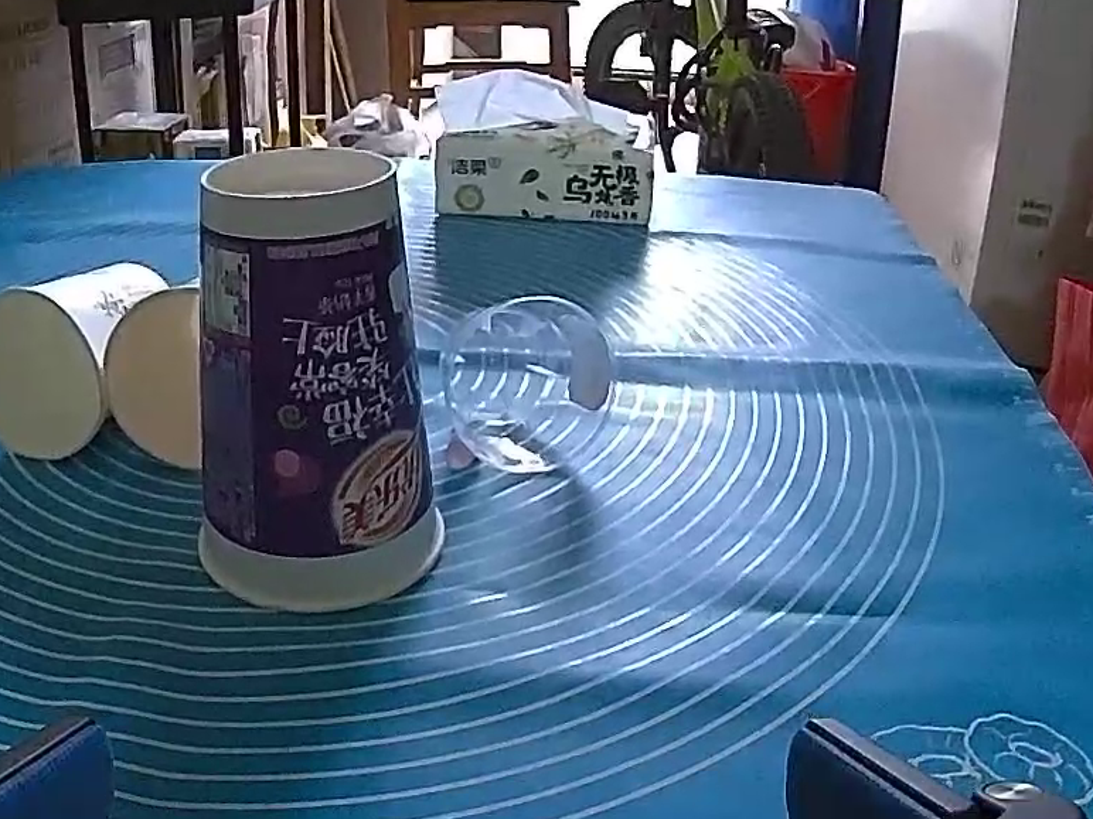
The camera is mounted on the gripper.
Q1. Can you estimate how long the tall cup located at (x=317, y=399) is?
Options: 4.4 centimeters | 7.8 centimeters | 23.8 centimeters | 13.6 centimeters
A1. 13.6 centimeters

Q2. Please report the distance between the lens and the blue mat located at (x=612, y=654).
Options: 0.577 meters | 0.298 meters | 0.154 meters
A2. 0.298 meters

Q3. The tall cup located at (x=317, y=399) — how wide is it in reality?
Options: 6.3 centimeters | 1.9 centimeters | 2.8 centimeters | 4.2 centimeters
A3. 6.3 centimeters

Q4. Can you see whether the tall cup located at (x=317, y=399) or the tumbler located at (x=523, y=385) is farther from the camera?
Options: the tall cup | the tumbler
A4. the tumbler

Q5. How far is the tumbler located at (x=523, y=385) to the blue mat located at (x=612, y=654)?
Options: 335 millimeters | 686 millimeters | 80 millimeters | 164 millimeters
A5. 164 millimeters

